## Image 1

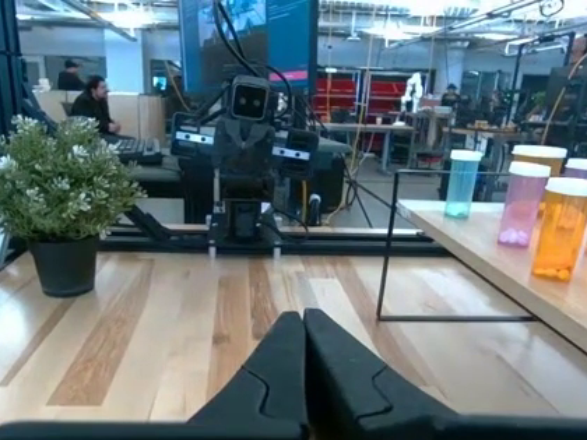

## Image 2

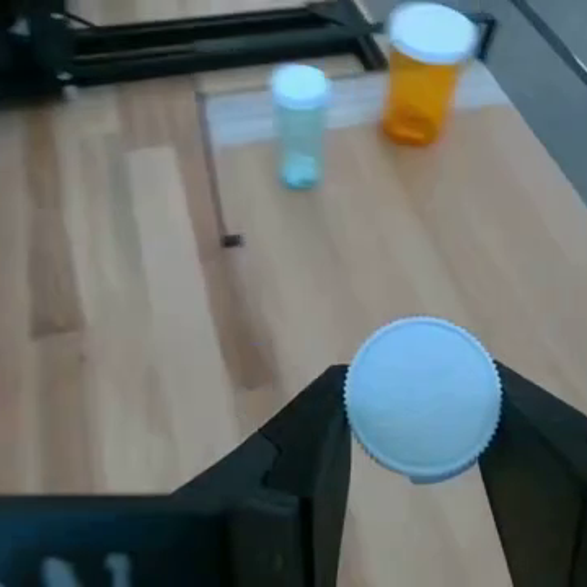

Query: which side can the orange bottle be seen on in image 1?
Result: Right.
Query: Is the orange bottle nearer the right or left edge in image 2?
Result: Right.
